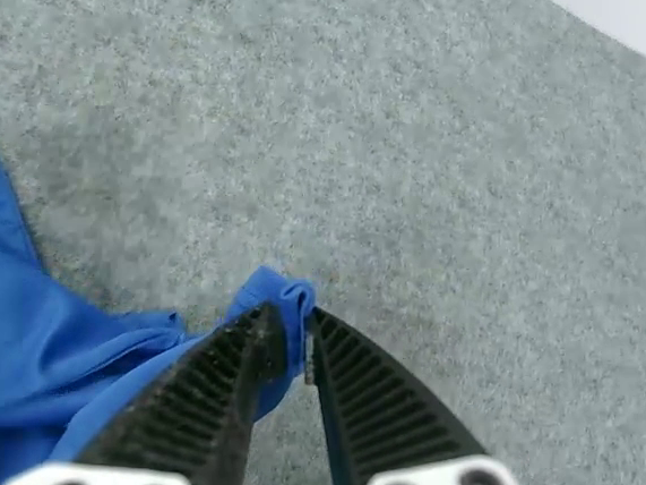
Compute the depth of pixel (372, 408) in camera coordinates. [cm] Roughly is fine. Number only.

10

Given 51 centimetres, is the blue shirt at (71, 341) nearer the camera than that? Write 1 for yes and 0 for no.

1

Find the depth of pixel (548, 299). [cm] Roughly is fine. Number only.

34

